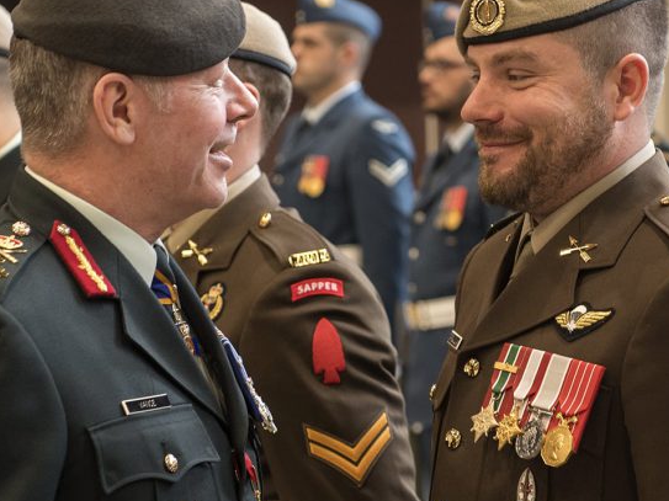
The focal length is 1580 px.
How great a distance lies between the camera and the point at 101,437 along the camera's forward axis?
5.36 ft

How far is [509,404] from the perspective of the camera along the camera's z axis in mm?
2030

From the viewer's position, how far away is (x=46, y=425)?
1594mm

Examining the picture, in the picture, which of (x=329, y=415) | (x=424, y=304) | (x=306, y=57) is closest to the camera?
(x=329, y=415)

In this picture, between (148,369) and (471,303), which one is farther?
(471,303)

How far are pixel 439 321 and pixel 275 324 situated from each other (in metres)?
3.35

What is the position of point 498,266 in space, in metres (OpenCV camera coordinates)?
(0.23, 0.02, 2.27)

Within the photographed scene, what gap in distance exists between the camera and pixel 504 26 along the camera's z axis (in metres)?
2.10

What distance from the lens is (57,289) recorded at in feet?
5.60

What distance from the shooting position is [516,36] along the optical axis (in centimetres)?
210

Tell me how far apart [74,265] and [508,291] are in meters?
0.65

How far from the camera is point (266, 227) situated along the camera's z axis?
268cm

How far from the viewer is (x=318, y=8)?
7084 mm

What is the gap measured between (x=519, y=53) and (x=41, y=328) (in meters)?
0.79

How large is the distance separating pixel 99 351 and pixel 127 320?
6 centimetres

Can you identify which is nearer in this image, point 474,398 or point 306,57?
point 474,398

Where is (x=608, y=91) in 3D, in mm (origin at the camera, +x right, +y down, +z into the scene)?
(362, -210, 2106)

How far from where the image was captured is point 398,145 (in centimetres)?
658

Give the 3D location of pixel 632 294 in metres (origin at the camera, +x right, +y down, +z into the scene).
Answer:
(0.37, 0.05, 1.94)

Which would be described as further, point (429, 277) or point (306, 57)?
point (306, 57)

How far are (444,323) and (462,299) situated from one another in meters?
3.47

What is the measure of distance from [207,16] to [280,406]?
822mm

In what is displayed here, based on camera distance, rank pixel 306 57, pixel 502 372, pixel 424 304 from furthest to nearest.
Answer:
pixel 306 57 → pixel 424 304 → pixel 502 372
